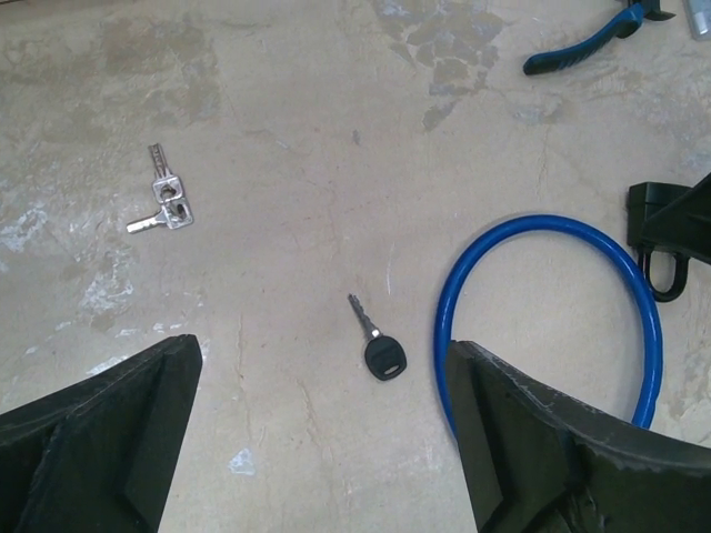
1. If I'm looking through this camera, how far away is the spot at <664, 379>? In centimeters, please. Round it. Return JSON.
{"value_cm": 38}
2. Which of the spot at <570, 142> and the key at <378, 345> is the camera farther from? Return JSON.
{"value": "spot at <570, 142>"}
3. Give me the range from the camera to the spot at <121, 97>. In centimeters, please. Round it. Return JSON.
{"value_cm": 32}
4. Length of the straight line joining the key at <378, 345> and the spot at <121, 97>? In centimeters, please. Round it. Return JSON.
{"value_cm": 24}
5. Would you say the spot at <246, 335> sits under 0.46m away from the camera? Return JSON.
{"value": true}
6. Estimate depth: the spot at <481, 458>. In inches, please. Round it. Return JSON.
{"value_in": 4}
